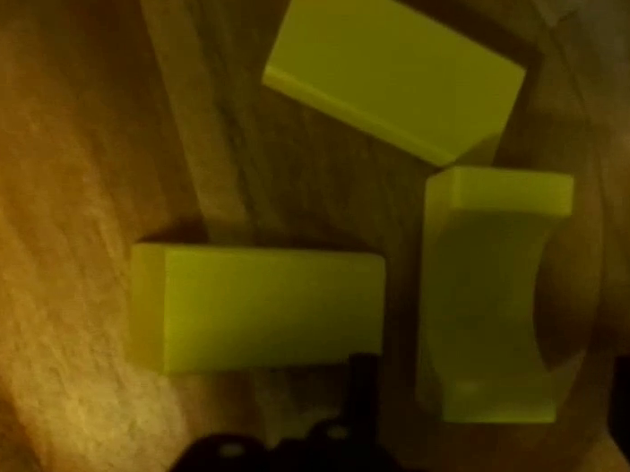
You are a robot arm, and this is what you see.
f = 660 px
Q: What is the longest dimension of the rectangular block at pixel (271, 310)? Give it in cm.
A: 6.3 cm
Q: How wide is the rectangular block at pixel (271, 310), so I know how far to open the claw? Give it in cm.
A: 2.9 cm
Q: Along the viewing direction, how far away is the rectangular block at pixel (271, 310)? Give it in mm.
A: 158 mm
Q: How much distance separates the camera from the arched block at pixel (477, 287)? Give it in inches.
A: 6.8 in
